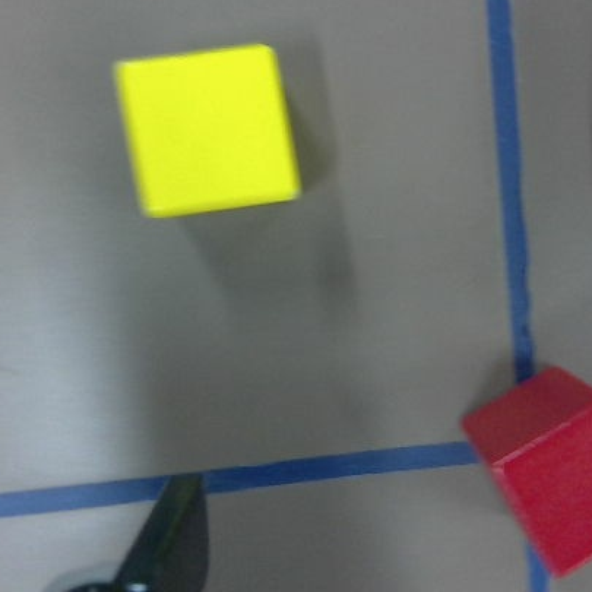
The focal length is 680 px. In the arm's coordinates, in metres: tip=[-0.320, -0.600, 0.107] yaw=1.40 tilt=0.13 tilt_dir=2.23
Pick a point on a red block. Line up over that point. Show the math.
Red block: at (557, 446)
Where the gripper would land: (363, 381)
Error right in the picture ≈ 0.062 m
Error up in the picture ≈ -0.014 m
Picture right, in the arm's axes = (cos(yaw), sin(yaw)) = (cos(1.40), sin(1.40)) = (0.170, 0.985)
Picture up, in the arm's axes = (-sin(yaw), cos(yaw)) = (-0.985, 0.170)
Move = error right × picture right + error up × picture up = 0.062 × (0.170, 0.985) + (-0.014) × (-0.985, 0.170) = (0.024, 0.059) m
Target = tip + move = (-0.320, -0.600) + (0.024, 0.059) = (-0.296, -0.541) m
Length of the move = √(0.024² + 0.059²) = 0.064 m
Lined up already (within 0.02 m)? 0.064 ≥ 0.02, so no
